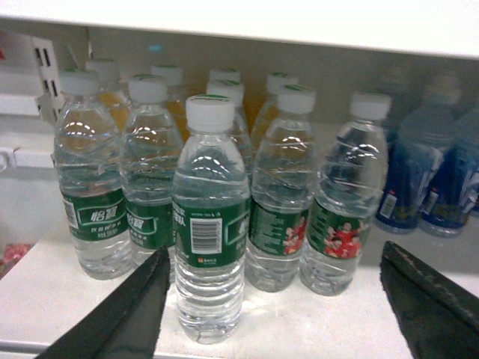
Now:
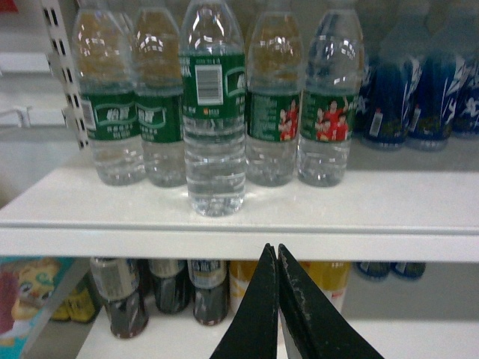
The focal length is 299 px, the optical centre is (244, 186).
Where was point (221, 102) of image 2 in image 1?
[219, 252]
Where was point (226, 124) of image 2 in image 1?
[223, 269]
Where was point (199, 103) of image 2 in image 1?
[193, 252]
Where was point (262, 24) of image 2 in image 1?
[273, 135]
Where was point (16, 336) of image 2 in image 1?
out of view
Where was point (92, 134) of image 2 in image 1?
[74, 232]
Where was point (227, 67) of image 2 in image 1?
[228, 219]
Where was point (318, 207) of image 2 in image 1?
[320, 331]
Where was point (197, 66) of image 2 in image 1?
[192, 219]
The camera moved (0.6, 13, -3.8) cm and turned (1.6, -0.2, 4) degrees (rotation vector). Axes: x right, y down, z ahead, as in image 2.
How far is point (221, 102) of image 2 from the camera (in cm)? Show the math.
Same point in image 1: (219, 252)
Lens distortion: small
Corrected for the turn = (219, 252) rotated by (-1.6, 0.2, -4) degrees = (225, 262)
Disparity in y = 262 - 102 = 160 px
Pixels from centre = 262 - 186 = 76 px
Depth = (focal length × move down - pixels from centre × move ahead) / disparity = (299 × 13 - 76 × (-3.8)) / 160 = (3887 - (-288.8)) / 160 = 4175.8 / 160 = 26.1 cm
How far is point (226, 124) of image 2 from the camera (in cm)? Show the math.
Same point in image 1: (223, 269)
Lens distortion: small
Corrected for the turn = (223, 269) rotated by (-1.6, 0.2, -4) degrees = (230, 279)
Disparity in y = 279 - 124 = 155 px
Pixels from centre = 279 - 186 = 93 px
Depth = (focal length × move down - pixels from centre × move ahead) / disparity = (299 × 13 - 93 × (-3.8)) / 155 = (3887 - (-353.4)) / 155 = 4240.4 / 155 = 27.4 cm
